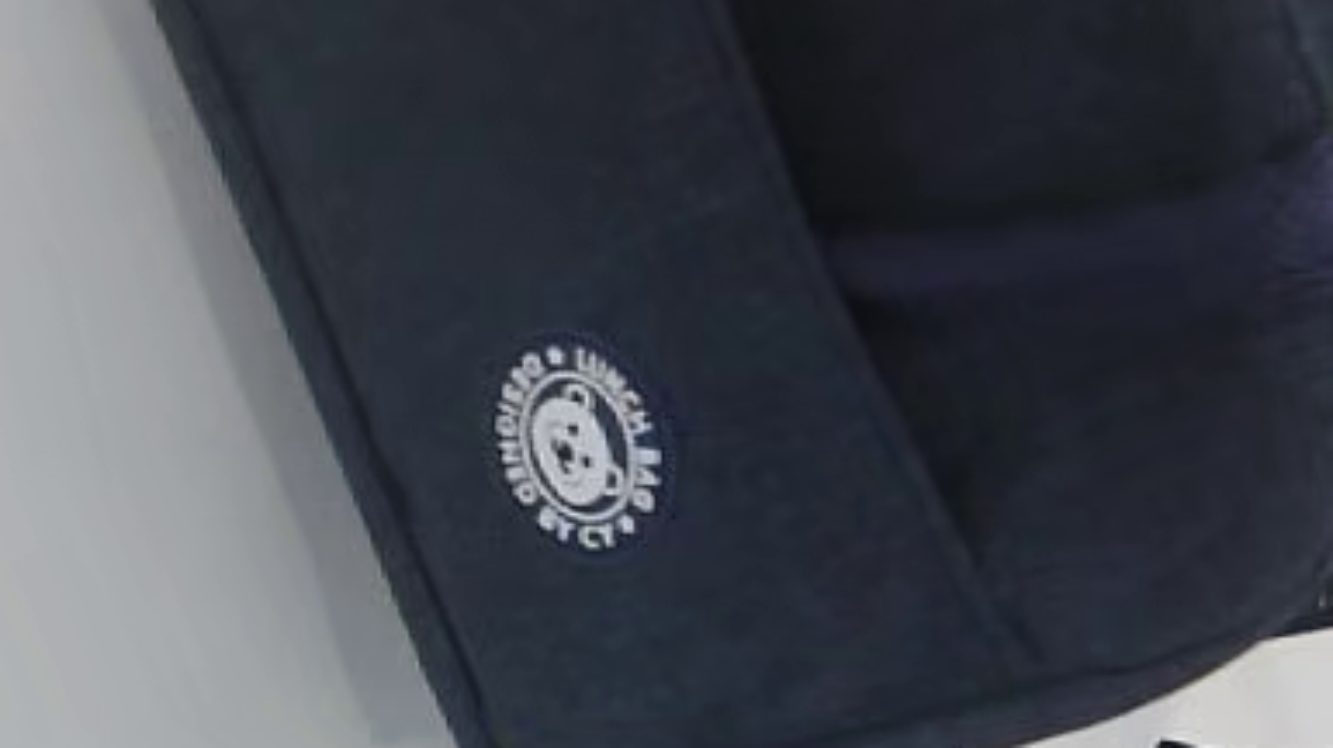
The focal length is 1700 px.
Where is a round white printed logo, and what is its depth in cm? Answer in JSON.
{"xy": [579, 451], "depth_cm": 26.9}
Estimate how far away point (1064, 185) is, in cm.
21.8
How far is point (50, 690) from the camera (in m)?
0.308
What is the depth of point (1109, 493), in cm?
23.1
